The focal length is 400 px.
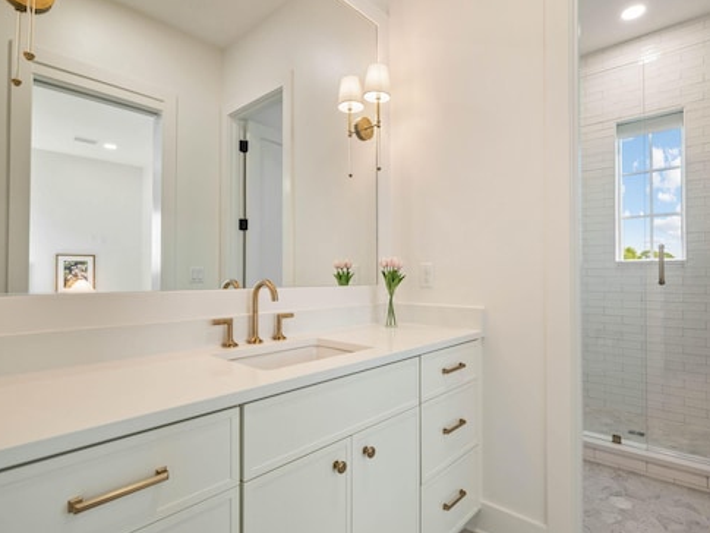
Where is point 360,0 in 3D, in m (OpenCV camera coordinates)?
(0.04, -1.33, 2.04)

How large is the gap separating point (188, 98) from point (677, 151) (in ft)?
9.50

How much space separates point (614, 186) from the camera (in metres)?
2.77

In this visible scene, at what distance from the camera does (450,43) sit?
1915mm

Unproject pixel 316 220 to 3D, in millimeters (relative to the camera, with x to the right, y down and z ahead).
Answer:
(-167, -210, 1865)

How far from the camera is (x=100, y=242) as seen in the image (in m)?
1.23

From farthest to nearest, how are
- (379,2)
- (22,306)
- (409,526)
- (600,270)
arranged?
1. (600,270)
2. (379,2)
3. (409,526)
4. (22,306)

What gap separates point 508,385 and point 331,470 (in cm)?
93

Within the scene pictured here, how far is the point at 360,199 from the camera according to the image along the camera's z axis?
2064 mm

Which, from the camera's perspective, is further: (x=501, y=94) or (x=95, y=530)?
(x=501, y=94)

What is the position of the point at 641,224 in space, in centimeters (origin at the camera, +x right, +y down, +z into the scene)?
(200, -29, 266)

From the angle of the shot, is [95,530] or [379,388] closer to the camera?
[95,530]

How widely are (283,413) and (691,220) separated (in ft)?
9.33

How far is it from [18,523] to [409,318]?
158 centimetres

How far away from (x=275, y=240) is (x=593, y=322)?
2383 mm

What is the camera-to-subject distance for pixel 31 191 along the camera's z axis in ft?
3.67

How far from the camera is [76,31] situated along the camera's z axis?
1.20m

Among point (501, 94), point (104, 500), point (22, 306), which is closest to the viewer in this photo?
point (104, 500)

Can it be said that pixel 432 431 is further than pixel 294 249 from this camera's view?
No

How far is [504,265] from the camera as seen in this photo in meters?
1.69

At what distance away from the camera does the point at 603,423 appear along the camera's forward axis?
256 cm

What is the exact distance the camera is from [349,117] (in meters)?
2.01

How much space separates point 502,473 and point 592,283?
1.80m
